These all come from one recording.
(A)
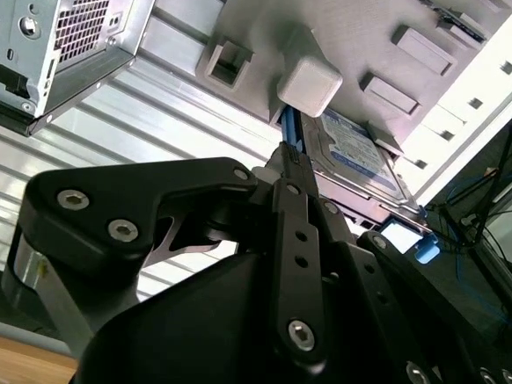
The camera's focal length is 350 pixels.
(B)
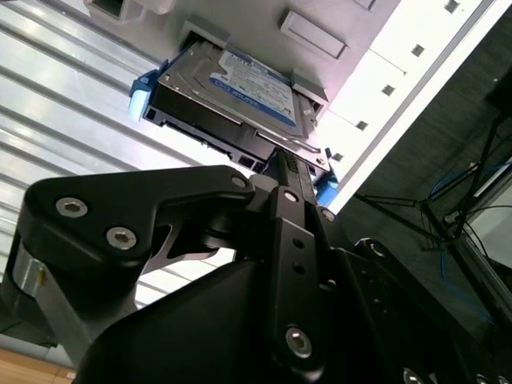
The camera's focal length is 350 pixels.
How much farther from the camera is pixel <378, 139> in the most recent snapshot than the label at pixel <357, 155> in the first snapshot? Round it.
3in
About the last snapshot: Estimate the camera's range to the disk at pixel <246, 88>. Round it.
9in
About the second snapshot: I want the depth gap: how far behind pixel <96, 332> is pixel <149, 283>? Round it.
15in
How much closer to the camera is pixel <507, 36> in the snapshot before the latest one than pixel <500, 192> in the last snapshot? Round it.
33in
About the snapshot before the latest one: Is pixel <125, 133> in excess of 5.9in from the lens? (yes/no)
Yes
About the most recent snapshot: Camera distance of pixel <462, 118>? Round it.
45in
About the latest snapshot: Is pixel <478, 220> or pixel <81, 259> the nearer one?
Pixel <81, 259>
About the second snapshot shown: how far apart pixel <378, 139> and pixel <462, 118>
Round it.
39in
